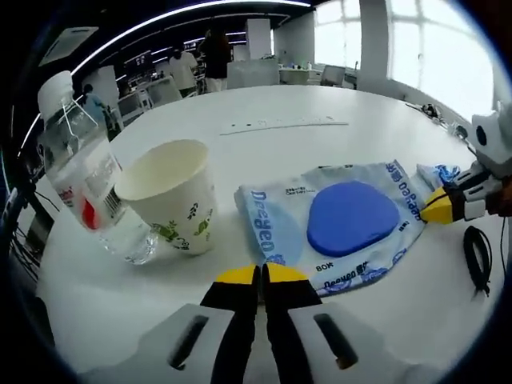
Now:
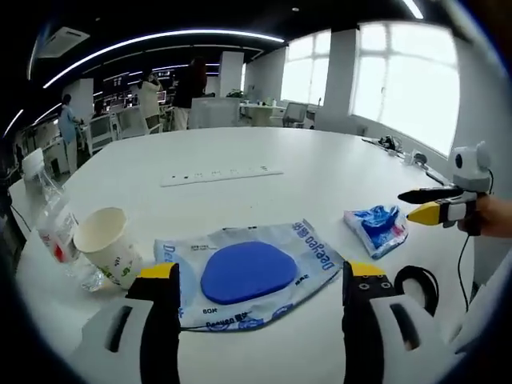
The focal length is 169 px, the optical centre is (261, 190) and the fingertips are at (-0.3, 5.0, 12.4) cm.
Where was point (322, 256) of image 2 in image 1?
[413, 207]
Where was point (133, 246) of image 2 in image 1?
[214, 188]
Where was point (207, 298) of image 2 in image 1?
[318, 251]
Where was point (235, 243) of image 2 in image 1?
[335, 183]
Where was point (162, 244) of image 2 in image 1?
[250, 190]
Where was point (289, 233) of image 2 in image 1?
[384, 174]
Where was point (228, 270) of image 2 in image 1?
[337, 214]
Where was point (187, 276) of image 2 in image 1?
[287, 227]
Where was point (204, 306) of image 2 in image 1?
[316, 262]
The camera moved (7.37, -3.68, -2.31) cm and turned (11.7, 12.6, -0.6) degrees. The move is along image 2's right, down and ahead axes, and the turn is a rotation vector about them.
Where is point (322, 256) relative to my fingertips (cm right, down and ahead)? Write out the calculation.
Same point in image 1: (413, 207)
Lens distortion: too large to triangulate
Depth ≈ 19.2 cm
Right of the camera ≈ 7.6 cm
Down from the camera ≈ 8.3 cm
Offset = (right, down, depth) - fingertips = (7.6, 8.3, 19.2) - (-0.3, 5.0, 12.4) = (7.9, 3.3, 6.8) cm
Would the fingertips close on that exact spot? no
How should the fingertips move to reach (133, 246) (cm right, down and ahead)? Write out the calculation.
Same point in image 1: (214, 188)
Lens distortion: too large to triangulate
Depth ≈ 13.6 cm
Right of the camera ≈ -13.8 cm
Down from the camera ≈ 6.0 cm
Offset = (right, down, depth) - fingertips = (-13.8, 6.0, 13.6) - (-0.3, 5.0, 12.4) = (-13.5, 1.0, 1.2) cm
Would the fingertips close on that exact spot? no
